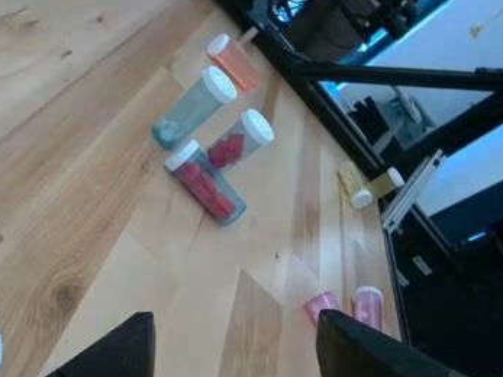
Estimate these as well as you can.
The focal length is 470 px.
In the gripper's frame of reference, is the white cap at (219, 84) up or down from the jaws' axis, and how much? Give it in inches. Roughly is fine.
Go 2 in up.

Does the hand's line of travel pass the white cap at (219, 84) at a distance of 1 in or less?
No.

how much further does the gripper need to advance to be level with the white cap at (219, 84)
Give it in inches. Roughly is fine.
Something like 9 in.

